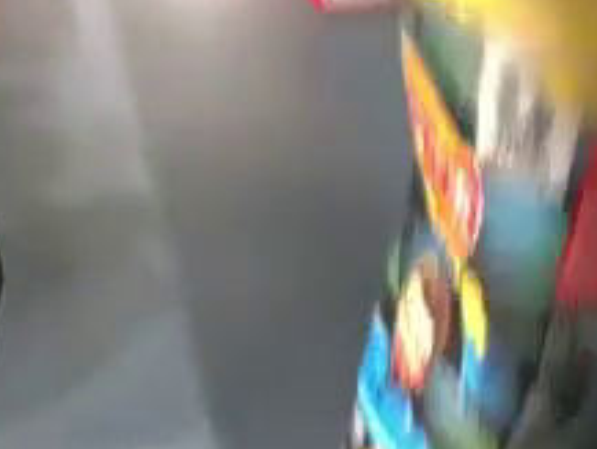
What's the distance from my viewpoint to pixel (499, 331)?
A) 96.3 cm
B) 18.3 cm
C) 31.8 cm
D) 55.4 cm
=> B)
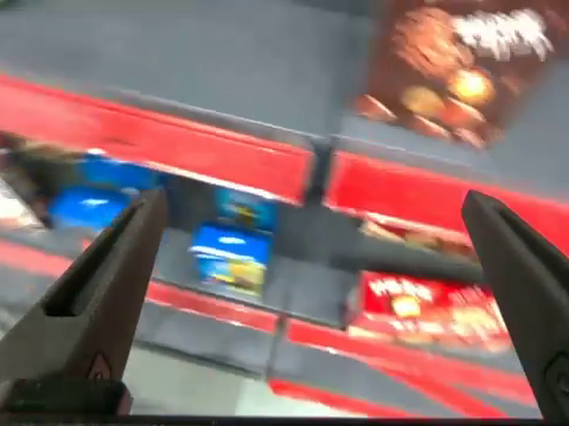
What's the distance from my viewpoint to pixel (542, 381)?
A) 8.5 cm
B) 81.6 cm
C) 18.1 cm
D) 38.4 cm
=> A)
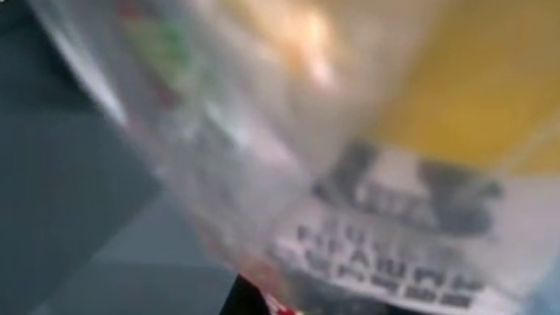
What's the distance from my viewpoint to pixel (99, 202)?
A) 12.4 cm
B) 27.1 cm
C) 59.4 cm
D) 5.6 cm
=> B)
